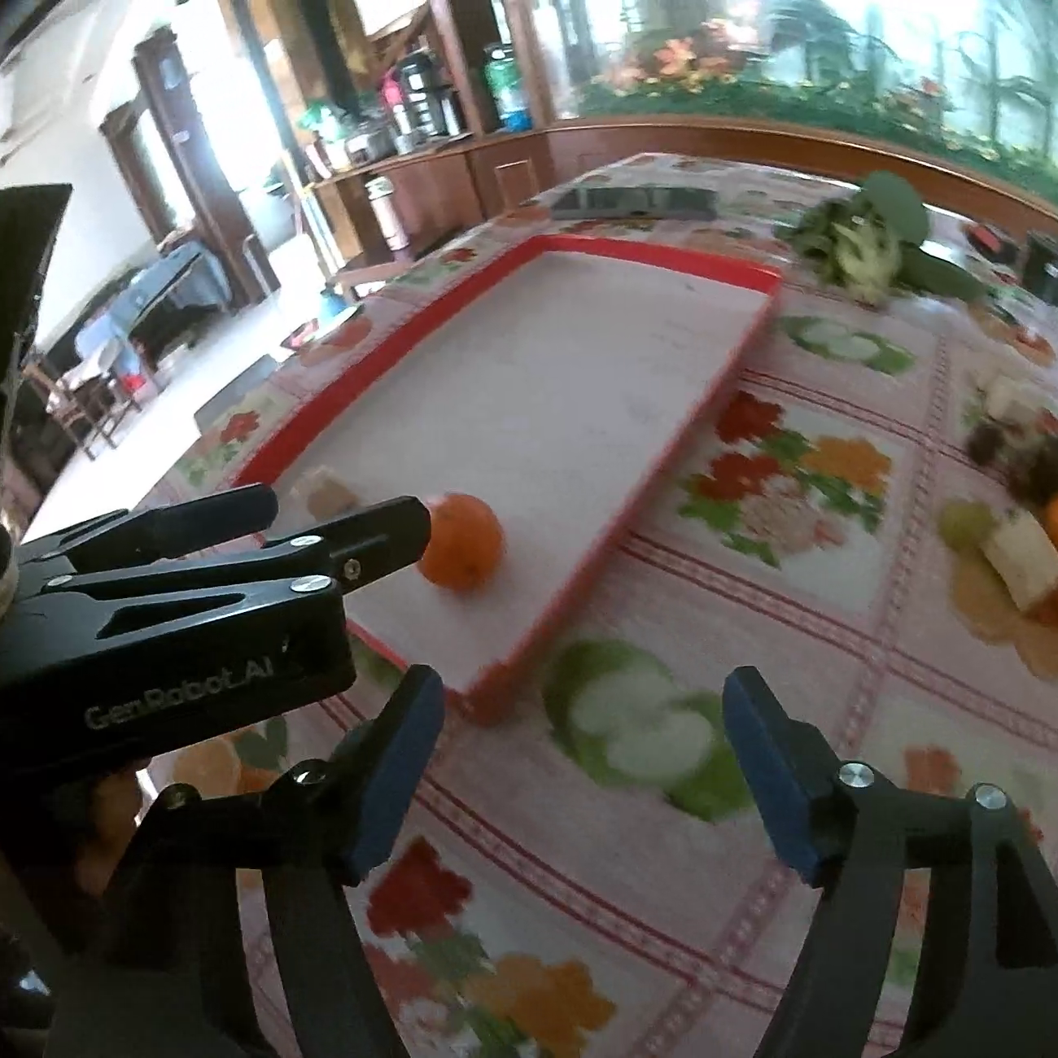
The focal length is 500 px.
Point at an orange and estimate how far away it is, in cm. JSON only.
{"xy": [465, 548], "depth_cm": 17.8}
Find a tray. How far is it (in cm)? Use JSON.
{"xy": [547, 387], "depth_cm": 26.1}
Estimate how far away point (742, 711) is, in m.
0.101
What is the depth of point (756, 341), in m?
0.236
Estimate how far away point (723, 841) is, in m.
0.131
